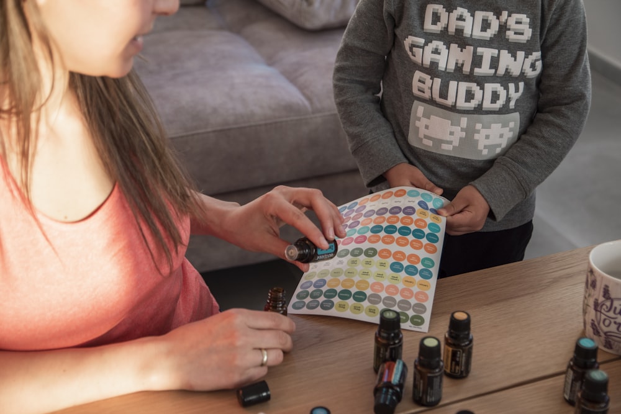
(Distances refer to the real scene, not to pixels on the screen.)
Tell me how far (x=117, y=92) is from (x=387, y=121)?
565mm

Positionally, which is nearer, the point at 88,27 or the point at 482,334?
the point at 88,27

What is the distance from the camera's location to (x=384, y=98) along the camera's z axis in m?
1.27

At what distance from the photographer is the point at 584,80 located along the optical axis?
1098mm

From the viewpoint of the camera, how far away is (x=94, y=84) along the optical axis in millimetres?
795

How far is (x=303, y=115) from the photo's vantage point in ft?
6.27

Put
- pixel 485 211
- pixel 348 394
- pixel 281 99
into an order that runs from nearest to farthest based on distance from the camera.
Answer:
pixel 348 394 → pixel 485 211 → pixel 281 99

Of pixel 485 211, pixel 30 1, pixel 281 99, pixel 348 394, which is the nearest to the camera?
pixel 30 1

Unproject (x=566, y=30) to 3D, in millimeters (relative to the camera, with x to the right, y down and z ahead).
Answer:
(394, -273, 1063)

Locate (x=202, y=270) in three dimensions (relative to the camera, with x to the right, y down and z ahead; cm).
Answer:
(-31, 18, 197)

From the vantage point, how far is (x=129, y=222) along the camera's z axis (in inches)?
32.0

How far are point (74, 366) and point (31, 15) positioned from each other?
360 mm

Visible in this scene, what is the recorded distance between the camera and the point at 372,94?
128 cm

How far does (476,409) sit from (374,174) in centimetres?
57

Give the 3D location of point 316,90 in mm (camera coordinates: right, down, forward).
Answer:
(17, -332, 1973)

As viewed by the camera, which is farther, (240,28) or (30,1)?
(240,28)

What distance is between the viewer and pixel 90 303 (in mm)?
774

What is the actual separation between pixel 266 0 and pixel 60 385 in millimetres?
1843

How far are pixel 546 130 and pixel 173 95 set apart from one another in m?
1.11

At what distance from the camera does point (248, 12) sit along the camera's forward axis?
2471mm

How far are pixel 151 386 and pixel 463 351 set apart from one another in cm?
33

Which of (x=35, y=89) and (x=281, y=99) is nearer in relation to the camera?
(x=35, y=89)

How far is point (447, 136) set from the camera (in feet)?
3.79
